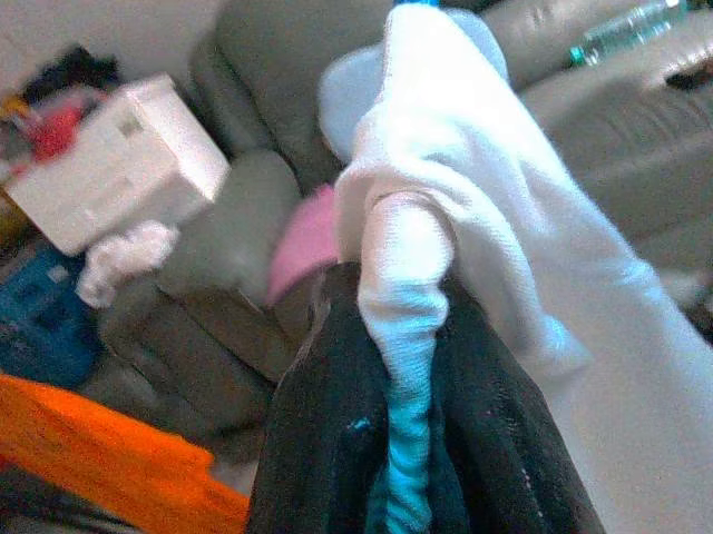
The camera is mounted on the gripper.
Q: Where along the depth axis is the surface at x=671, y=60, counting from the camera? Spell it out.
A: Eighty-eight centimetres
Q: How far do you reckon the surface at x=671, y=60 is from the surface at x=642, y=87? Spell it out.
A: Eight centimetres
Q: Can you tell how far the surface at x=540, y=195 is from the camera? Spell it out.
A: Ten centimetres
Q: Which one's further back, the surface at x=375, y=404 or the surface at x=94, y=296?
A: The surface at x=94, y=296
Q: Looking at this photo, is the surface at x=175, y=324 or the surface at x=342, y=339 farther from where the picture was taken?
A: The surface at x=175, y=324
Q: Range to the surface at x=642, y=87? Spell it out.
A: Eighty-seven centimetres
